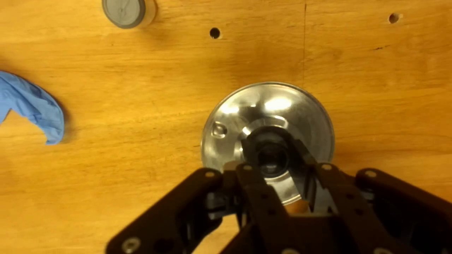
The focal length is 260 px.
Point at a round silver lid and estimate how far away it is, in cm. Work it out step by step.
Location: (267, 103)
Opposite edges: (203, 129), (329, 119)
Size in the image = √((329 - 203)² + (129 - 119)²) = 126 px
Physical size ≈ 8.6 cm
Depth = focal length × physical size / size in the image = 260 × 8.6 / 126 = 17.7 cm
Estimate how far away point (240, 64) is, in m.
0.238
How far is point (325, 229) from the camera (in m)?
0.089
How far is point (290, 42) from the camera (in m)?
0.232
